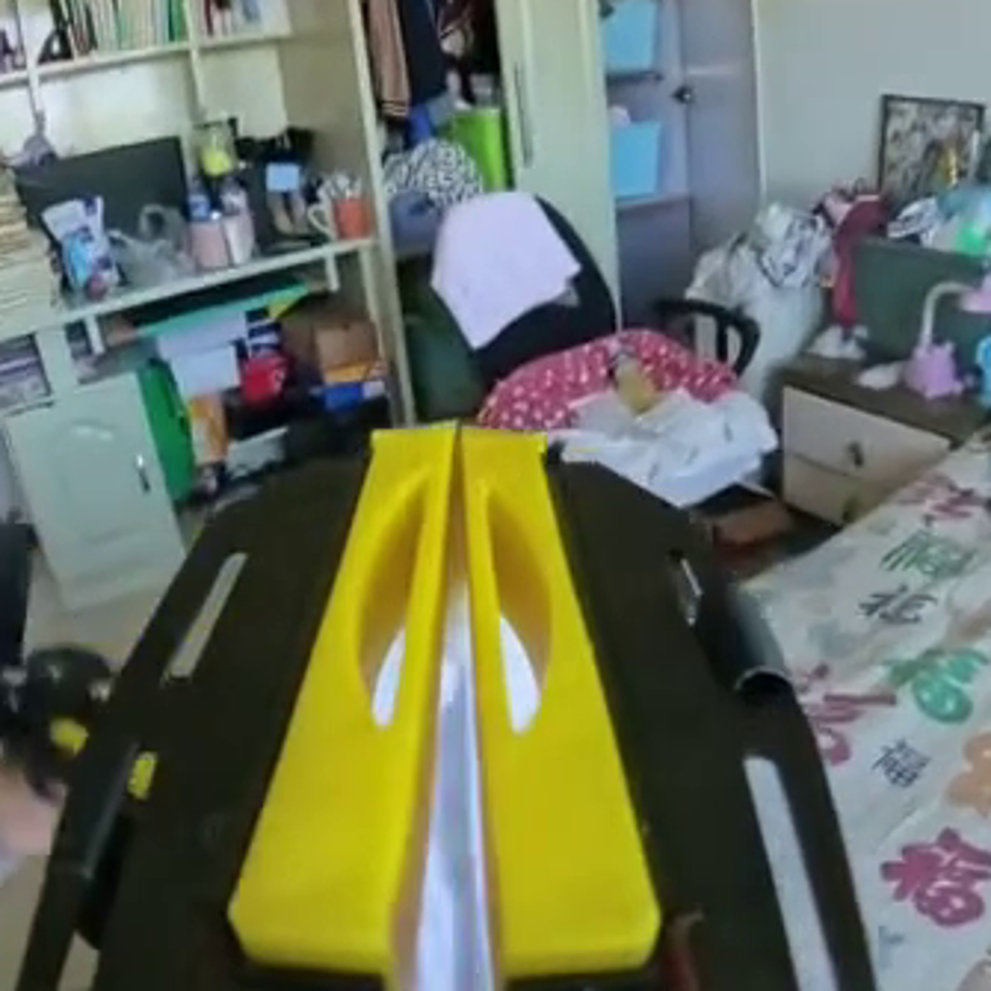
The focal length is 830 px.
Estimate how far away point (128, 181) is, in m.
2.211
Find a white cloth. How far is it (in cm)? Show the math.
Pixel: (498, 255)
Opposite edges: (460, 205), (529, 313)
Apparent size = √((529 − 460)² + (313 − 205)²) = 128 px
True size ≈ 28.1 cm
Distance = focal length × true size ÷ apparent size = 830 × 28.1 ÷ 128 = 182.2 cm
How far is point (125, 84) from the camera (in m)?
2.251
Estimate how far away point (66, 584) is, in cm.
222.3
